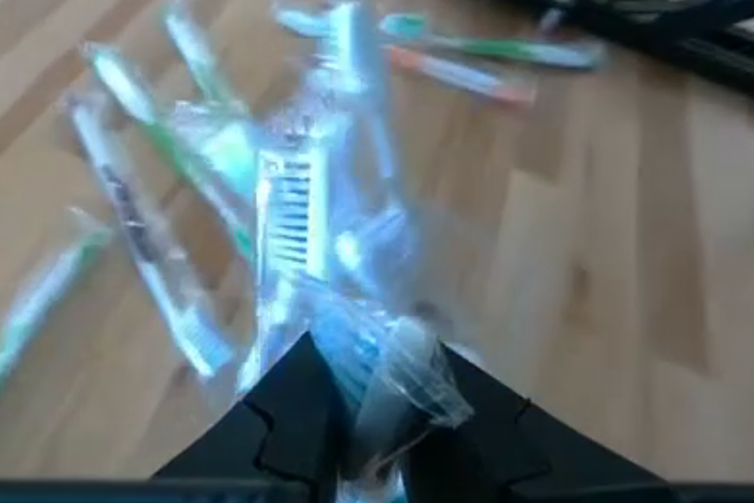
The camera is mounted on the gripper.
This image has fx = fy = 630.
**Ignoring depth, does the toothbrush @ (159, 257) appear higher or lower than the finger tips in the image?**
higher

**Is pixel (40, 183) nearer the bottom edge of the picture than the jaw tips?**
no

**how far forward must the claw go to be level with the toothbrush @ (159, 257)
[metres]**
0.197

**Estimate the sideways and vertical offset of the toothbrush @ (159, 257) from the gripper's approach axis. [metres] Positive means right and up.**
(-0.083, -0.054)

